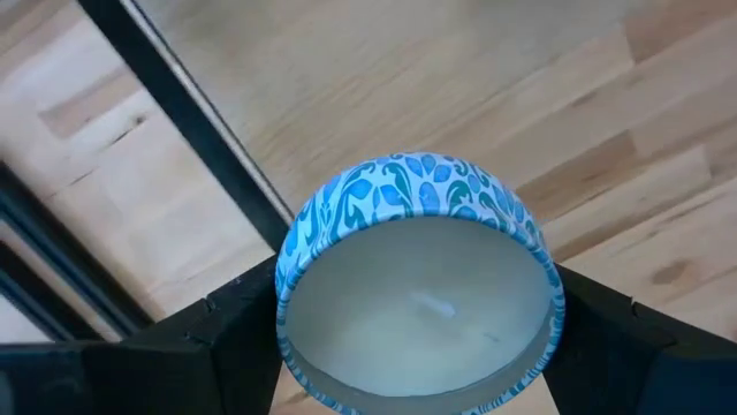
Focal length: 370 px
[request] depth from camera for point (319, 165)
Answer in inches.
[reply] 12.1
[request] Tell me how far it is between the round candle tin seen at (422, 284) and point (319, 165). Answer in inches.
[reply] 9.2
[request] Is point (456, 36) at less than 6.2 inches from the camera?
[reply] No.
